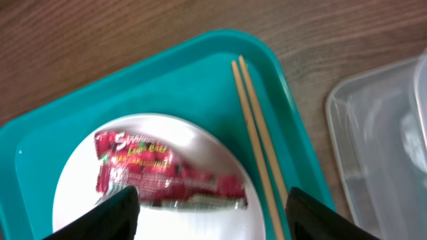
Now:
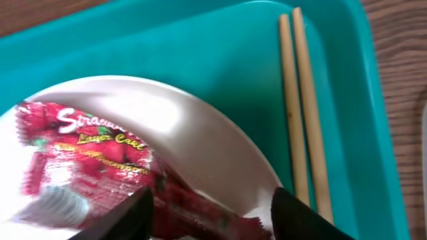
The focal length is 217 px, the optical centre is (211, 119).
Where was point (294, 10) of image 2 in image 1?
[239, 56]
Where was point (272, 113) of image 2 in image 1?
[236, 123]
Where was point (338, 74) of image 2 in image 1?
[272, 93]
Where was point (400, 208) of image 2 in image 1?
[320, 171]
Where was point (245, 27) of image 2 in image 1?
[211, 71]
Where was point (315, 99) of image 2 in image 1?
[261, 110]
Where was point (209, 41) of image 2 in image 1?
[190, 83]
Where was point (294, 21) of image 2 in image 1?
[240, 63]
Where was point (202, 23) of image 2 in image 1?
[184, 72]
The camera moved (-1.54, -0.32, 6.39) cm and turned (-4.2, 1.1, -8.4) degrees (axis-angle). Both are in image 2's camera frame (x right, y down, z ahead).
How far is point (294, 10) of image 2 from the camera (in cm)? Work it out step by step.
Match in image 1: (239, 56)
Lens distortion: small
With the camera's turn undone = (239, 56) rotated by (4.2, -1.1, 8.4) degrees = (246, 43)
Shift in x = 246 − 294 = -48 px
Pixels from centre = 246 − 211 = 35 px
Depth = (focal length × move right − pixels from centre × move ahead) / shift = (217 × (-1.54) − 35 × 6.39) / (-48) = (-334.18 − 223.65) / (-48) = -557.83 / (-48) = 11.6 cm
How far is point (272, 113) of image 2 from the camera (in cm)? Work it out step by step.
Match in image 1: (236, 123)
Lens distortion: small
With the camera's turn undone = (236, 123) rotated by (4.2, -1.1, 8.4) degrees = (232, 110)
Shift in x = 232 − 272 = -40 px
Pixels from centre = 232 − 211 = 21 px
Depth = (focal length × move right − pixels from centre × move ahead) / shift = (217 × (-1.54) − 21 × 6.39) / (-40) = (-334.18 − 134.19) / (-40) = -468.37 / (-40) = 11.7 cm
